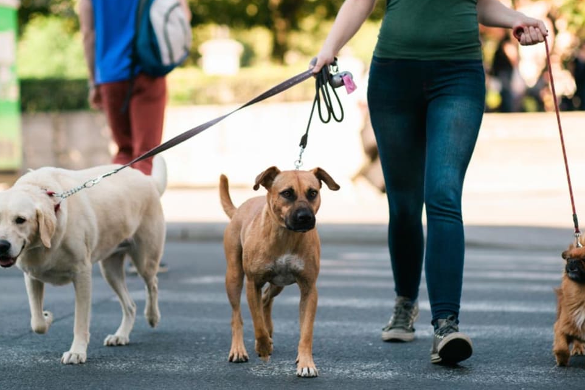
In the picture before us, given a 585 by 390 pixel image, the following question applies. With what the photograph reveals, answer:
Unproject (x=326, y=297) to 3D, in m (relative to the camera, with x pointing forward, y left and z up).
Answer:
(7.50, -0.25, -0.74)

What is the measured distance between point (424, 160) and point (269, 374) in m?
1.43

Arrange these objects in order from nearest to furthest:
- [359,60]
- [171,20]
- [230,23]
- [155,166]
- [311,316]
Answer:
[311,316] < [155,166] < [171,20] < [359,60] < [230,23]

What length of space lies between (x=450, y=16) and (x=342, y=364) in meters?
1.79

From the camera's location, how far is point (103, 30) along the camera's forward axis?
8.06 m

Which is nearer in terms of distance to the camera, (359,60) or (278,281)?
(278,281)

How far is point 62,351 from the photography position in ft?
17.9

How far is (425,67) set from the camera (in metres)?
5.17

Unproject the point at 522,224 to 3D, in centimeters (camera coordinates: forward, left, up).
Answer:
(1207, -266, -34)

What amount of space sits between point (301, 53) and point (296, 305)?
191 feet

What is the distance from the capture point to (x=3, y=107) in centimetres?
1571

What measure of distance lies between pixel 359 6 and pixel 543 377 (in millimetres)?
2062

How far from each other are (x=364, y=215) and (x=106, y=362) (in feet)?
25.6

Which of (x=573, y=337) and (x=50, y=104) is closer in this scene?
(x=573, y=337)

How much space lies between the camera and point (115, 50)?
8015 mm

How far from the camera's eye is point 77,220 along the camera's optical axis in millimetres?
5291

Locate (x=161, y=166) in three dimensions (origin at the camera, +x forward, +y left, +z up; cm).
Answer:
(680, 86, 19)

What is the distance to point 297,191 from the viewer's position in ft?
16.0

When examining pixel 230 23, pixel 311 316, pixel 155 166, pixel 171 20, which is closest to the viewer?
pixel 311 316

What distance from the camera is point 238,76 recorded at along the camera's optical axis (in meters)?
18.6

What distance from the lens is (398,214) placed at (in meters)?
5.55

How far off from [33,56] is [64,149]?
1263 inches
